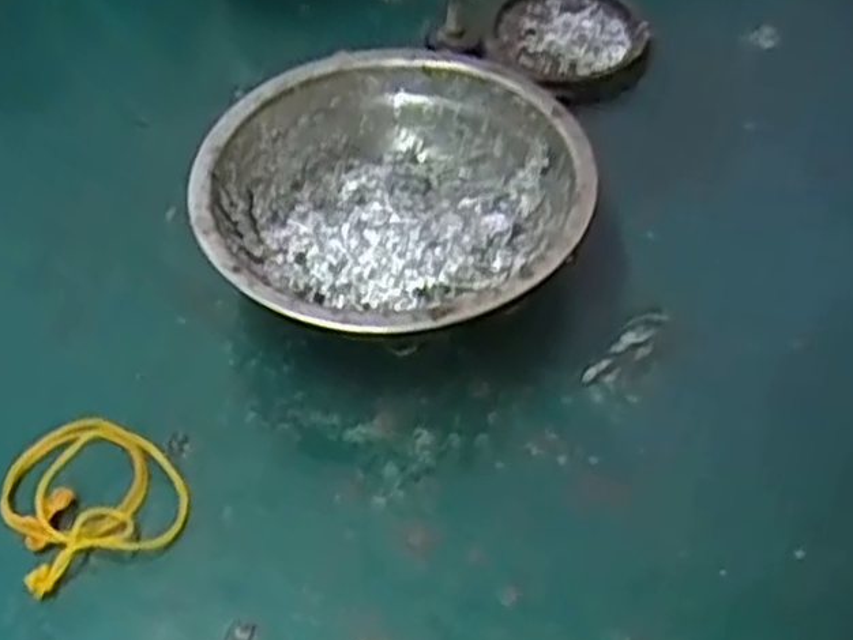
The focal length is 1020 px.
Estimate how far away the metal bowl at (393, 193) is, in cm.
34.2
